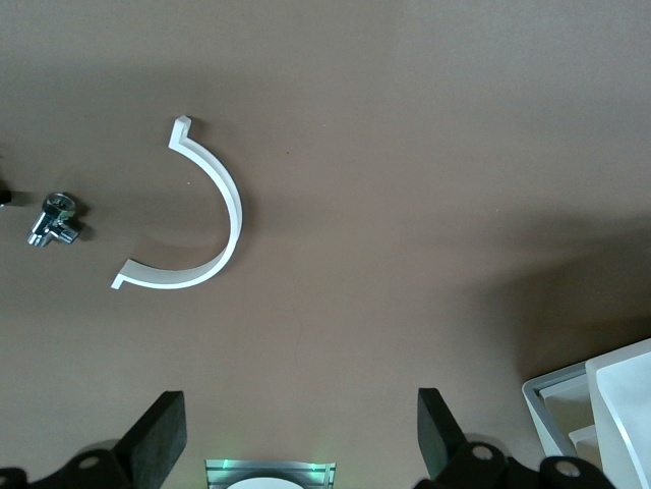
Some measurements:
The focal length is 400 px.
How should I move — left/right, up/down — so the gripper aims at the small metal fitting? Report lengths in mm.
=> Left 253 millimeters; up 73 millimeters
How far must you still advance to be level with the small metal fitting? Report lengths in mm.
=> 220 millimeters
